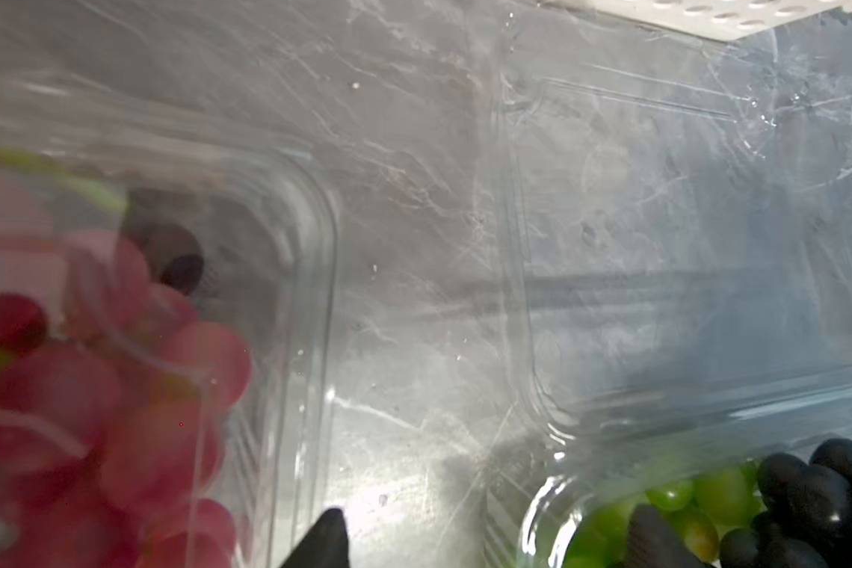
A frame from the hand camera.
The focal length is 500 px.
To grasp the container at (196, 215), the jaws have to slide left.
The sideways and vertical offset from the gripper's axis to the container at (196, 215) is 3.1 in left and 1.4 in up.
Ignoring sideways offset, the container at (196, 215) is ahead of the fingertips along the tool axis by 2.4 in.
